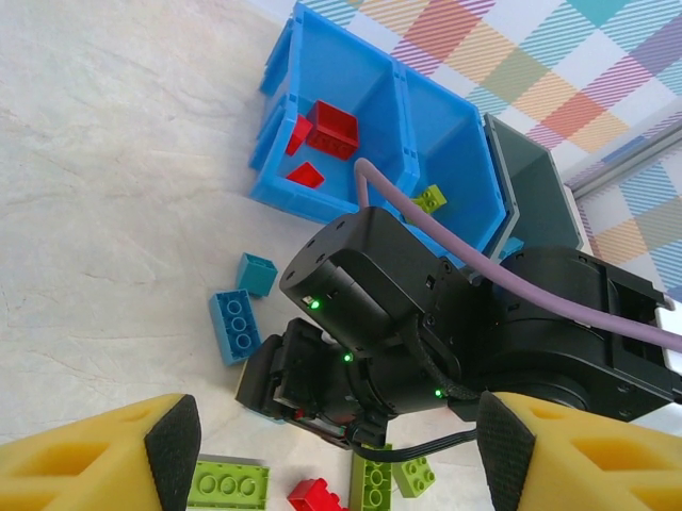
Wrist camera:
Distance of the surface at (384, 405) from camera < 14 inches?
Yes.

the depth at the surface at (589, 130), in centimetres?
85.3 centimetres.

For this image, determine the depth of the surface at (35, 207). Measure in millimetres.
347 millimetres.

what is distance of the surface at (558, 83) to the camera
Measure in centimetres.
75.4 centimetres.

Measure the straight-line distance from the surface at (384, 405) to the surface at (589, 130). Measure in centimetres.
85.5 centimetres.

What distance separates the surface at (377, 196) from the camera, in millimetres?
483 millimetres.

